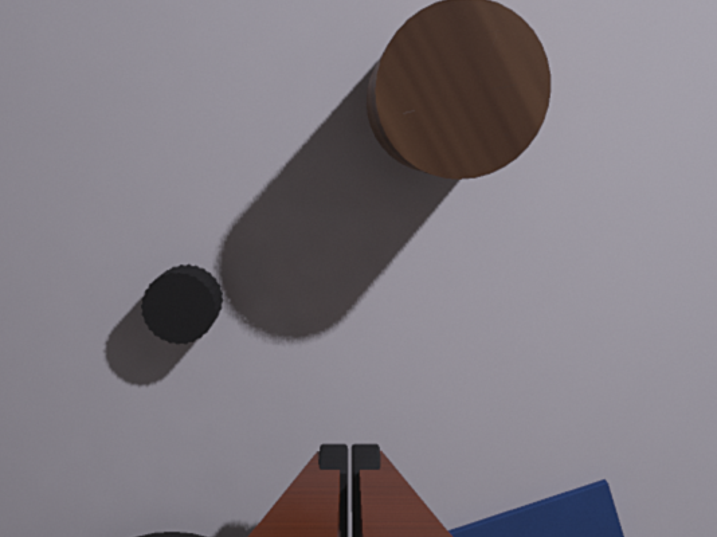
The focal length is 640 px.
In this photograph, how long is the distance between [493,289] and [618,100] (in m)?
0.058

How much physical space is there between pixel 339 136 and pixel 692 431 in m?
0.131

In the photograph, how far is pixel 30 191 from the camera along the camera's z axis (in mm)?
165

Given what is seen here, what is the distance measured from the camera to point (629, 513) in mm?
190

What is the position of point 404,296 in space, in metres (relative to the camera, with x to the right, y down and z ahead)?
(0.013, 0.008, 0.175)

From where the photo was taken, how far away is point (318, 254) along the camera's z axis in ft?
0.564

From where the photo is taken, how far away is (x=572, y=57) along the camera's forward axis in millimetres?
165

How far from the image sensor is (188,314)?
0.530ft

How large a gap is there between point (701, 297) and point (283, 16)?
0.134 m

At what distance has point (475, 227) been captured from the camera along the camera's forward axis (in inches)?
6.78

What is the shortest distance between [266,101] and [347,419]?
0.090 m

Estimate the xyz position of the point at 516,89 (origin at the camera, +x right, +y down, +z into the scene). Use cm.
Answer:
(3.2, -3.7, 13.2)

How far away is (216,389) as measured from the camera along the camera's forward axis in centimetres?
17.8

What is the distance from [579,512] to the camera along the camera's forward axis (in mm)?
187
